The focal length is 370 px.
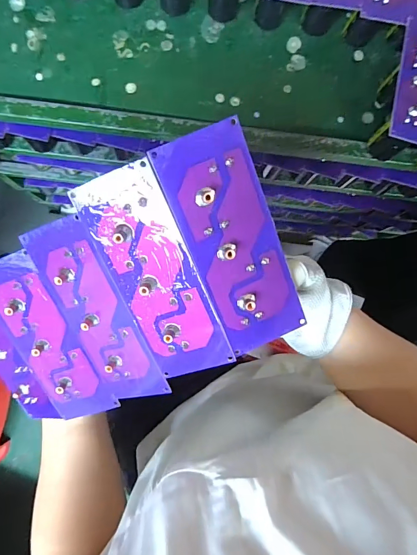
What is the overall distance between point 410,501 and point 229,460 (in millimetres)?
106

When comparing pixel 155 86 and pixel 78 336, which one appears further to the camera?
pixel 155 86

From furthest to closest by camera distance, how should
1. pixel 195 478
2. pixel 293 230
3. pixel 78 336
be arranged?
pixel 293 230, pixel 78 336, pixel 195 478

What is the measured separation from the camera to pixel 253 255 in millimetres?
228

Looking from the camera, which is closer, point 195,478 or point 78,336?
point 195,478

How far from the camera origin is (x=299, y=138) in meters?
0.413

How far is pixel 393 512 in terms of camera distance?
0.199 meters

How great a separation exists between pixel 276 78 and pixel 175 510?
0.434m

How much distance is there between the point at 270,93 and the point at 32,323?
350 mm

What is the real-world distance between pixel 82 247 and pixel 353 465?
0.216 metres

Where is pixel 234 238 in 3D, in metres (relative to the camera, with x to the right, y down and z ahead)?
(0.016, -0.024, 0.223)

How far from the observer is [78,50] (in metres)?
0.409

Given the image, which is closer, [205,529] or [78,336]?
[205,529]

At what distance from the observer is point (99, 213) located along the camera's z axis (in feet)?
0.713

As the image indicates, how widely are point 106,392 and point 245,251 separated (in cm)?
15.8

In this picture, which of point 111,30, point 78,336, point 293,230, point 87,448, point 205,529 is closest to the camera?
point 205,529

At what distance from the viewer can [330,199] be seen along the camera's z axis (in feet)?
2.018

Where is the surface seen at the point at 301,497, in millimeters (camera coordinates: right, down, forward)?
(55, 131, 218)

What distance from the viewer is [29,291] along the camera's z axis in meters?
0.261

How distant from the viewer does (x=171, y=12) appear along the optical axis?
1.366 feet

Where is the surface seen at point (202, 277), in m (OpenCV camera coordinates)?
(-0.003, 0.000, 0.224)

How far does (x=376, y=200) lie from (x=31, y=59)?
0.520 meters

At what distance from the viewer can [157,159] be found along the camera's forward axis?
0.665 feet
